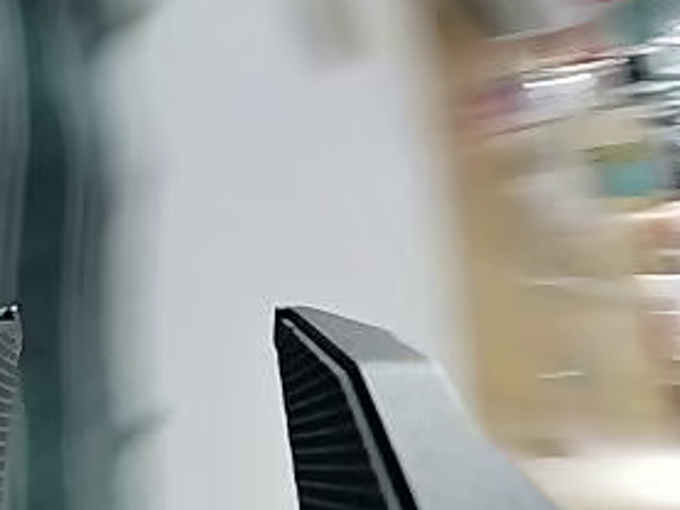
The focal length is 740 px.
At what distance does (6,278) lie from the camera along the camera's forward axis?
0.523 ft

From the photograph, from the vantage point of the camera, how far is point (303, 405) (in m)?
0.09

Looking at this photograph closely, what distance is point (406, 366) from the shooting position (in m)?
0.08

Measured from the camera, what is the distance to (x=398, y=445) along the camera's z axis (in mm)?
67

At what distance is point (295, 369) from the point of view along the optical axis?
0.294ft

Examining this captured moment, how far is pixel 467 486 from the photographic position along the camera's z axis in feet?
0.21

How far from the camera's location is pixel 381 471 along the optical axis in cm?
6.6

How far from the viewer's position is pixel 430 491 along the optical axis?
6.4cm
